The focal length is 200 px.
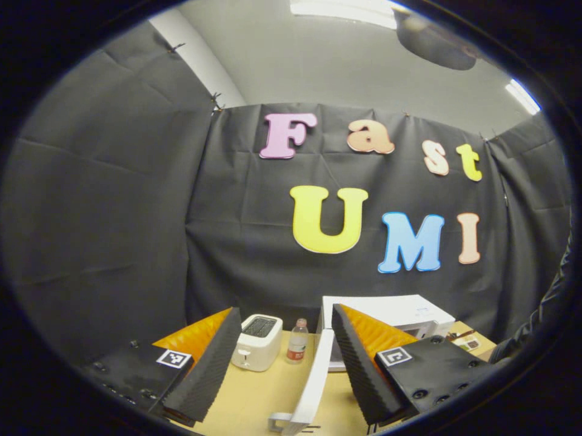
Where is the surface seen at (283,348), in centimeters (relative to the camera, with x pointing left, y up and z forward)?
(2.5, -61.0, 62.7)

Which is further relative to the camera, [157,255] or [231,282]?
[231,282]

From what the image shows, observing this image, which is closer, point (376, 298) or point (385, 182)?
point (376, 298)

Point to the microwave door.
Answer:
(314,381)

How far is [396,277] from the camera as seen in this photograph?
77.5cm

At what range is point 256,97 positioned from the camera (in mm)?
2161

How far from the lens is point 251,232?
849 mm

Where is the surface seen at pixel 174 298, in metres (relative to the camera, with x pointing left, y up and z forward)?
(0.525, -0.416, 0.693)

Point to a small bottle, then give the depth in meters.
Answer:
(296, 349), 0.511 meters

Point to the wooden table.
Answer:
(253, 393)

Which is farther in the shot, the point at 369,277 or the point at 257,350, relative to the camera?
the point at 369,277

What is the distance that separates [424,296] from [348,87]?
2.410m

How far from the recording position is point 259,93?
2069mm

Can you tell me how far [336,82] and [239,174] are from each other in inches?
75.50

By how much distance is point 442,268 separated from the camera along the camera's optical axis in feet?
2.448

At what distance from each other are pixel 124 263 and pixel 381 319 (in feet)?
2.845

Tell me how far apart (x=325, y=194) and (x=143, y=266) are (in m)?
0.848

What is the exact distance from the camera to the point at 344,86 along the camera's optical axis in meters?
1.723

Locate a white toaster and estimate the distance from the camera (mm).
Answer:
(257,342), 459 mm

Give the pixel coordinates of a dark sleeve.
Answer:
[544,303]

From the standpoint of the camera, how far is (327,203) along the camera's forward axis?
0.872 m

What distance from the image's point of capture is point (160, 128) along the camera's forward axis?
595 millimetres
